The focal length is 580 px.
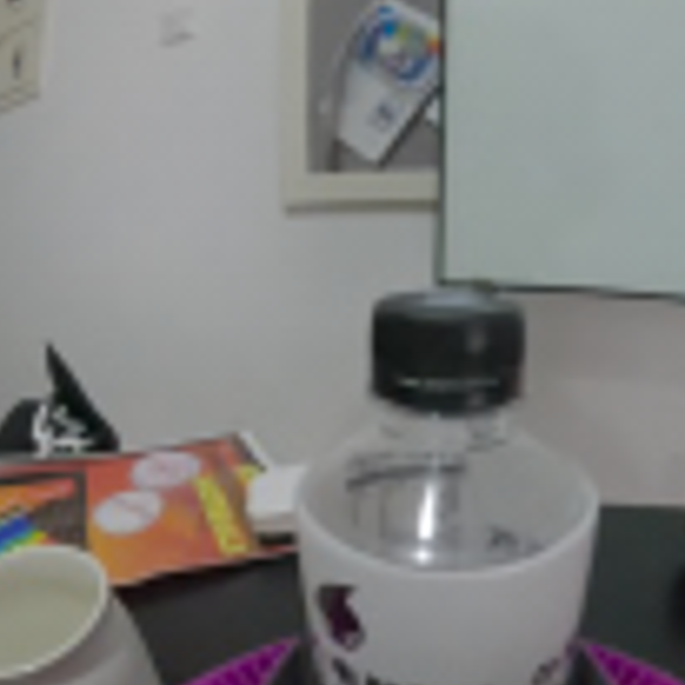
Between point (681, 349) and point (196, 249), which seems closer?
point (681, 349)

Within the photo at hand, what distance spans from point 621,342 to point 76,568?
1.042 metres

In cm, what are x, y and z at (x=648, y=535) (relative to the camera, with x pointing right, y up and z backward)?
(20.3, -12.6, -33.5)

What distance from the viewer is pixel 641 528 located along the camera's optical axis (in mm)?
343

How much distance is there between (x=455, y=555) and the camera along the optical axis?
3.70 inches

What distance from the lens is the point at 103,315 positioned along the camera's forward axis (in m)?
1.357

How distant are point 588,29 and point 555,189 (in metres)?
0.212

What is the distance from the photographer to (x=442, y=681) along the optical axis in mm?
98

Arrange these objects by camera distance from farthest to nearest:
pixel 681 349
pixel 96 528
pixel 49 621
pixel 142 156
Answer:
pixel 142 156, pixel 681 349, pixel 96 528, pixel 49 621

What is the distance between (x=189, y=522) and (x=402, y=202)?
839 mm

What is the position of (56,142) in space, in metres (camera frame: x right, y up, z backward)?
(-0.740, 0.525, -1.280)

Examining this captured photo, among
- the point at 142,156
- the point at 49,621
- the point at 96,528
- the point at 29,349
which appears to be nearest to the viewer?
the point at 49,621

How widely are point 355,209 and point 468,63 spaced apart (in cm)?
52.2

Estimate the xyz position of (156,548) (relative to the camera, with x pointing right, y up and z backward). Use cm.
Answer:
(-12.9, -13.2, -35.9)

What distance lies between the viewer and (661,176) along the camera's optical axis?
22.60 inches

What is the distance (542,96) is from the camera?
1.978 ft

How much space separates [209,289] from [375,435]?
3.897ft

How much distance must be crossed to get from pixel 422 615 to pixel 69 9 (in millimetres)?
1622

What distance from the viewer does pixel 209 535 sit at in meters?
0.372

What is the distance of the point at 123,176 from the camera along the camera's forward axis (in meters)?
1.251

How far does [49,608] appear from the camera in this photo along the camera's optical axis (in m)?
0.211

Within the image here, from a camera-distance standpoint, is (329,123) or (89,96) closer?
(329,123)

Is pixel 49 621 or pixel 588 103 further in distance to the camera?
pixel 588 103
